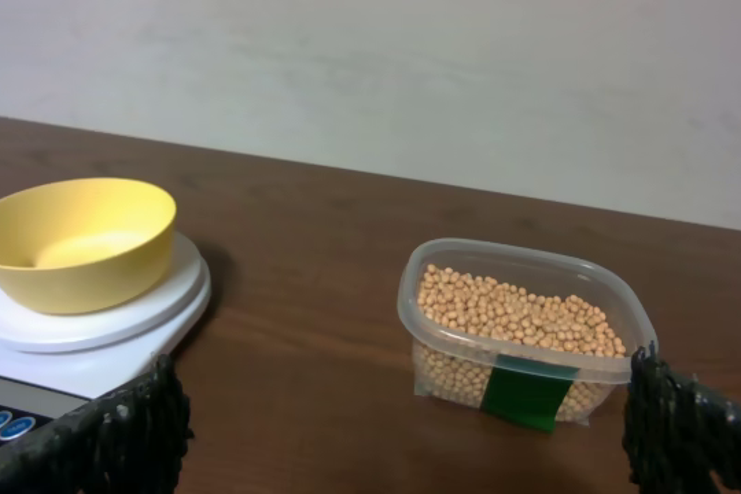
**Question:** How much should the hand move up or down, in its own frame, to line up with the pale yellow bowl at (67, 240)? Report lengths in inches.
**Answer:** 2.2 in down

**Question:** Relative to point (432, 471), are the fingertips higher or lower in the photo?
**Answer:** higher

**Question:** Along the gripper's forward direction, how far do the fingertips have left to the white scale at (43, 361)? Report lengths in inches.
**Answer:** 5.2 in

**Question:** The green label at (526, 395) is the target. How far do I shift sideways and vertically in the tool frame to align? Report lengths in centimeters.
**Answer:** 7.5 cm to the right, 12.1 cm down

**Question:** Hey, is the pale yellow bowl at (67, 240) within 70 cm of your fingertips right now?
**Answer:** yes

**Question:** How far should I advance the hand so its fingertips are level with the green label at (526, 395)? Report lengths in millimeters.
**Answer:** 132 mm

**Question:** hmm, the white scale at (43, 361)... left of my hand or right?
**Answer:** left

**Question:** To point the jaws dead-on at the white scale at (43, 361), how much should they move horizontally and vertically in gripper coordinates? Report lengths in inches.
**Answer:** 8.2 in to the left, 3.9 in down

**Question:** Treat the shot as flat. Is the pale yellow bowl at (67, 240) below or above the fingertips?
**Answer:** above

